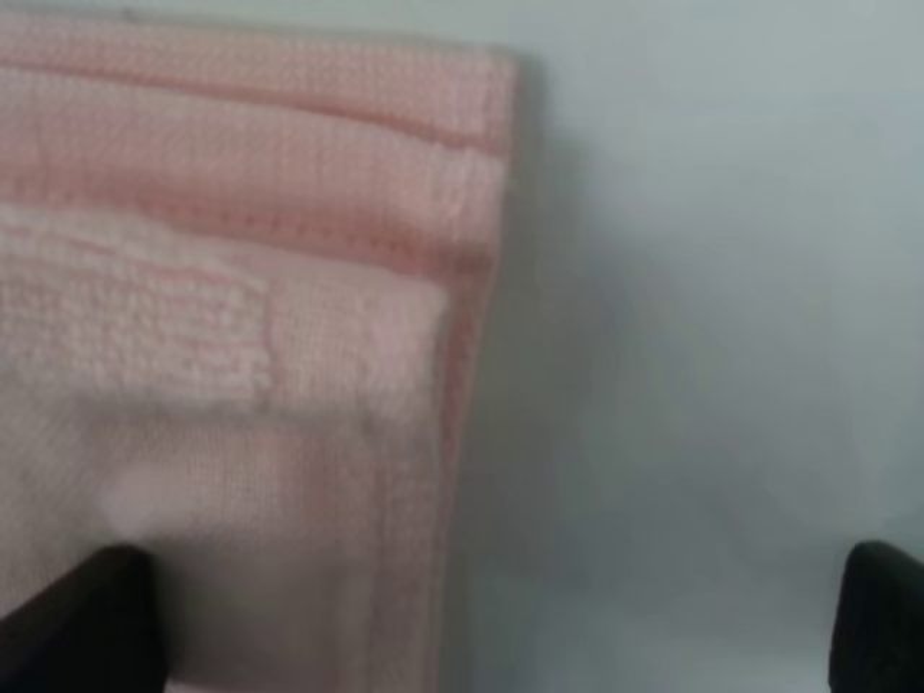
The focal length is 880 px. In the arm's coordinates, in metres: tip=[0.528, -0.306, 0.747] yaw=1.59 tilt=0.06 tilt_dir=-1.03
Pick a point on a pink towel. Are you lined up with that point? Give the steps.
Pink towel: at (244, 289)
Where the gripper would land: (483, 562)
Error right in the picture ≈ -0.025 m
Error up in the picture ≈ 0.044 m
Picture right, in the arm's axes = (cos(yaw), sin(yaw)) = (cos(1.59), sin(1.59)) = (-0.019, 1.000)
Picture up, in the arm's axes = (-sin(yaw), cos(yaw)) = (-1.000, -0.019)
Move = error right * picture right + error up * picture up = -0.025 * (-0.019, 1.000) + 0.044 * (-1.000, -0.019) = (-0.044, -0.026) m
Goal = tip + move = (0.528, -0.306) + (-0.044, -0.026) = (0.484, -0.332) m
Distance to move = sqrt((-0.044)^2 + (-0.026)^2) = 0.051 m
Lined up (within 0.02 m)? 0.051 >= 0.02, so no
